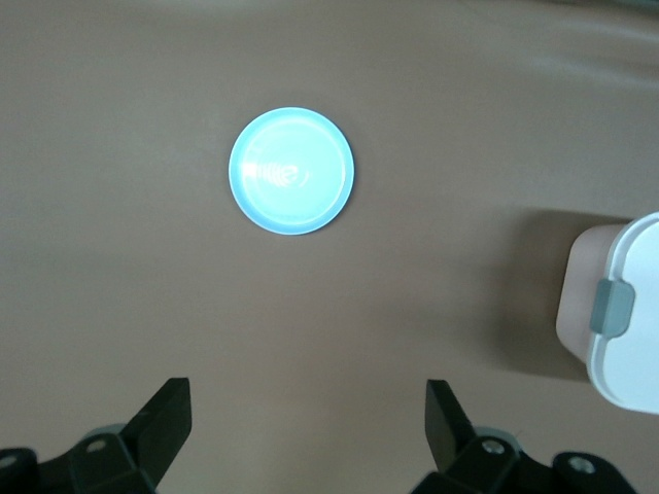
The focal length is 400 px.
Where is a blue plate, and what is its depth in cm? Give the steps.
Location: (291, 165)
Opposite edges: (291, 108), (291, 234)
Size in the image = 234 - 108 = 126 px
Real size ≈ 18.4 cm
Depth = focal length * real size / size in the image = 400 * 18.4 / 126 = 58.4 cm
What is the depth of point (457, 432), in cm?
11.6
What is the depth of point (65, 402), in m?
0.663
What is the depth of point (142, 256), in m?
0.631
